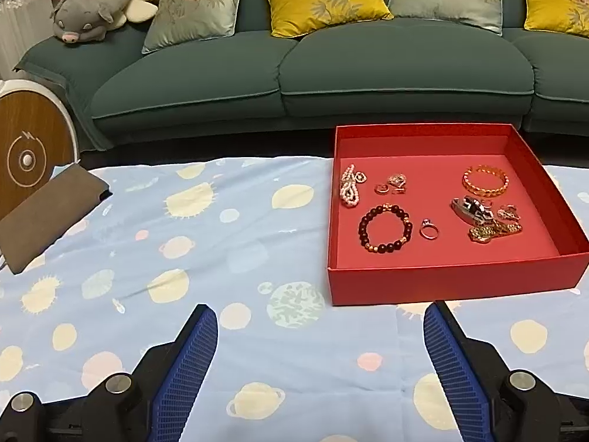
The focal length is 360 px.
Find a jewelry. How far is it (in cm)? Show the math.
Pixel: (397, 211)
Edge pixels: (359, 236), (411, 222)
Apparent span = √((411 − 359)² + (236 − 222)²) = 54 px
Actual span ≈ 5.8 cm
Distance from the camera = focal length × actual span ÷ apparent span = 360 × 5.8 ÷ 54 = 38.7 cm
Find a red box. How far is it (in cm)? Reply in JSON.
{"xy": [397, 153], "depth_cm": 47.3}
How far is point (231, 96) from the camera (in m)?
0.965
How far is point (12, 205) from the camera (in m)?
0.796
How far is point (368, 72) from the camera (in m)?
0.888
